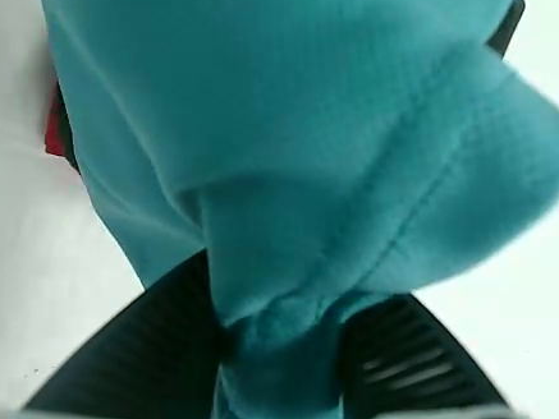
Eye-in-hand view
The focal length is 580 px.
[request] Depth of the teal shirt @ x=294, y=100 from the viewer? Use a full sentence.
[reply] In this image, the depth of the teal shirt @ x=294, y=100 is roughly 0.089 m.
[request] Depth of the surface at x=447, y=213 from the viewer? Use a full sentence.
[reply] In this image, the depth of the surface at x=447, y=213 is roughly 0.090 m.
[request] Depth of the red shirt @ x=50, y=134 from the viewer? Use a full sentence.
[reply] In this image, the depth of the red shirt @ x=50, y=134 is roughly 0.243 m.
[request] Depth of the surface at x=26, y=386 from the viewer? Use a full sentence.
[reply] In this image, the depth of the surface at x=26, y=386 is roughly 0.263 m.
[request] Depth of the surface at x=51, y=284 from the viewer? Use a full sentence.
[reply] In this image, the depth of the surface at x=51, y=284 is roughly 0.259 m.
[request] Depth of the surface at x=326, y=388 from the viewer? Use a full sentence.
[reply] In this image, the depth of the surface at x=326, y=388 is roughly 0.109 m.
[request] Depth to the surface at x=150, y=354, please. Use a full sentence.
[reply] The surface at x=150, y=354 appears at a camera distance of 0.098 m.
[request] Estimate the true distance between the teal shirt @ x=294, y=100 and the red shirt @ x=50, y=134. Use a full sentence.
[reply] A string stretched from the teal shirt @ x=294, y=100 to the red shirt @ x=50, y=134 would measure 0.182 m.
